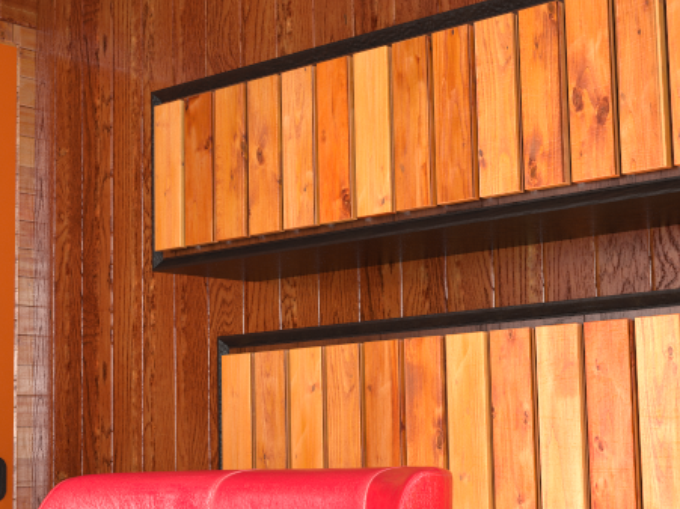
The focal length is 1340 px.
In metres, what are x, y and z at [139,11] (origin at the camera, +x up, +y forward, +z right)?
(0.62, 3.47, -0.50)

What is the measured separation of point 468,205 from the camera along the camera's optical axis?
2.33m

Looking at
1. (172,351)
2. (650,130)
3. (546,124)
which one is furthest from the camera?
(172,351)

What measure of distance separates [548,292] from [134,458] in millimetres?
1261

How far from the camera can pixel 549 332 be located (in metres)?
2.16

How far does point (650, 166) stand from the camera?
2.06m

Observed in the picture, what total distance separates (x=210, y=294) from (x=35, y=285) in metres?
0.69

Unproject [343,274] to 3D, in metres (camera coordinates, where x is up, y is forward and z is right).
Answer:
(-0.04, 2.92, 0.01)

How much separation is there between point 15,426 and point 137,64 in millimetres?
997

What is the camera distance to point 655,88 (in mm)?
2067

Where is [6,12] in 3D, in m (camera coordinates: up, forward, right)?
(0.64, 3.69, -0.88)

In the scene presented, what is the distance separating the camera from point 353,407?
244 centimetres

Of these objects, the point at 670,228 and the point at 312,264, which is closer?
the point at 670,228

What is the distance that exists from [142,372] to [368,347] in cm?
107

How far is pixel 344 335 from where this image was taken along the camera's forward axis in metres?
2.51

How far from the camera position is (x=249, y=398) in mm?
2618

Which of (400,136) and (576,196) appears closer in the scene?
(576,196)

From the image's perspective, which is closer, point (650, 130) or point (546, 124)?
point (650, 130)

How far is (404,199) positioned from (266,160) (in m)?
0.37

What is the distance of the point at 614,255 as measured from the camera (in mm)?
2455

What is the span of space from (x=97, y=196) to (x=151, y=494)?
6.65 ft

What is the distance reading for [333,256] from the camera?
270 cm

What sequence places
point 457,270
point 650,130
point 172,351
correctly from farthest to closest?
1. point 172,351
2. point 457,270
3. point 650,130
